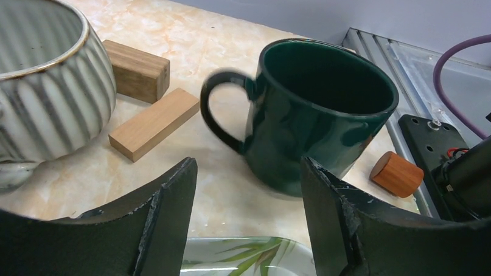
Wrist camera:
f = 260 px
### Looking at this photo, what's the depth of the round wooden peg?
Close to 21.1 centimeters.

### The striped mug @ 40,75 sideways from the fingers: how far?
For the striped mug @ 40,75: 10.0 centimeters to the left.

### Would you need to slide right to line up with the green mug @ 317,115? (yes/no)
yes

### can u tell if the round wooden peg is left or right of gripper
Right for the round wooden peg.

